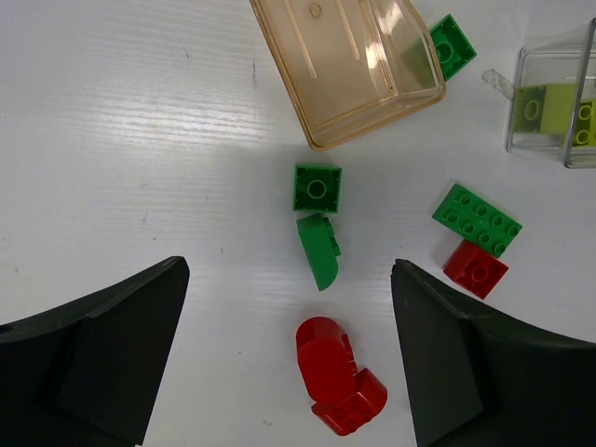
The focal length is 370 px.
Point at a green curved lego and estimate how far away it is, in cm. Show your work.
Location: (319, 249)
Edges: (307, 256), (338, 245)
Span in the image = √((338 − 307)² + (256 − 245)²) = 33 px
Actual span ≈ 2.4 cm
Distance = focal length × actual span / span in the image = 370 × 2.4 / 33 = 26.9 cm
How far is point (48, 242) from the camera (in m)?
0.274
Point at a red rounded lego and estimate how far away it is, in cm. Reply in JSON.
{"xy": [340, 372], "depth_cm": 28.0}
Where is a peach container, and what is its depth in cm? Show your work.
Location: (348, 66)
Edges: (282, 78), (422, 19)
Span in the image = √((422 − 282)² + (78 − 19)²) = 152 px
Actual span ≈ 10.2 cm
Distance = focal length × actual span / span in the image = 370 × 10.2 / 152 = 24.8 cm
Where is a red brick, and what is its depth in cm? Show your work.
Location: (477, 267)
Edges: (453, 254), (495, 284)
Span in the image = √((495 − 453)² + (284 − 254)²) = 52 px
Actual span ≈ 3.8 cm
Distance = focal length × actual span / span in the image = 370 × 3.8 / 52 = 27.0 cm
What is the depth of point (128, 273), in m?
0.284
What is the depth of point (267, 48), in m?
0.245
